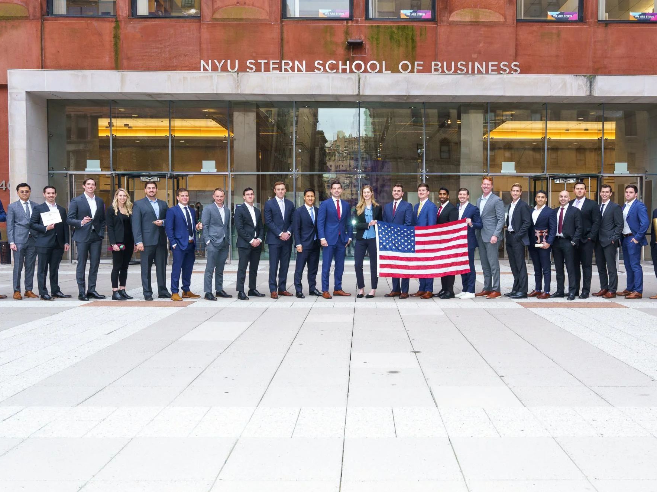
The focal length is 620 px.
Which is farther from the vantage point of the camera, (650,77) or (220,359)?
(650,77)

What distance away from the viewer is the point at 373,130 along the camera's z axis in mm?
20228

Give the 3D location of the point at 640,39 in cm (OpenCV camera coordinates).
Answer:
(957, -635, 1832)

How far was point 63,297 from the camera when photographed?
11875 mm

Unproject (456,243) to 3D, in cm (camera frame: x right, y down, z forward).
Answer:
(237, -4, 1130)

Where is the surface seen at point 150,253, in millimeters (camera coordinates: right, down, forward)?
(-3170, 144, 11404)

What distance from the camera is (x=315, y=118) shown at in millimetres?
20401

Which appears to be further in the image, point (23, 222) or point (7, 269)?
point (7, 269)

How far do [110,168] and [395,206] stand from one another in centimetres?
1244

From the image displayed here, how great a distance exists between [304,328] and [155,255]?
4.35 m

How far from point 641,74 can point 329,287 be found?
12.4m

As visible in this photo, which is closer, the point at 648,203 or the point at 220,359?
the point at 220,359

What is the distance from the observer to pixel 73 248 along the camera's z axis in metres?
20.8

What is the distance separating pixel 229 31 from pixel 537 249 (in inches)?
473

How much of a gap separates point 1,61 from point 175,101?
5.02 metres

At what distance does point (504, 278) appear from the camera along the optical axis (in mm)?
15400

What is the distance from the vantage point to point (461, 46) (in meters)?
18.6

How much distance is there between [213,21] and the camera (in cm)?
1904

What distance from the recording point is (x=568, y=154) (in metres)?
19.9

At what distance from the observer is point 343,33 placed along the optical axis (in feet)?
62.2

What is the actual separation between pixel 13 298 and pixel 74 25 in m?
10.9

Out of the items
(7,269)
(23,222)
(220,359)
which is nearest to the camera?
(220,359)

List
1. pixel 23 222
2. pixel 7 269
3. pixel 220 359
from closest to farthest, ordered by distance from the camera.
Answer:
pixel 220 359 < pixel 23 222 < pixel 7 269
